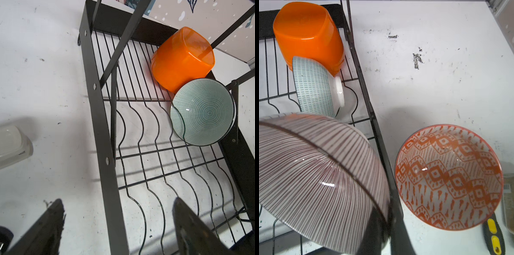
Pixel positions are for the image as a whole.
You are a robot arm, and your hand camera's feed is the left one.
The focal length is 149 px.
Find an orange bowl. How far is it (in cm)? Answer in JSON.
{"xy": [181, 59], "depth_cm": 27.3}
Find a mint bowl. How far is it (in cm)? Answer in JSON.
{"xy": [202, 112], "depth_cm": 27.9}
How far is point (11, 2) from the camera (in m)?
0.270
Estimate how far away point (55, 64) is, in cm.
25.8
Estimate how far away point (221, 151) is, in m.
0.321
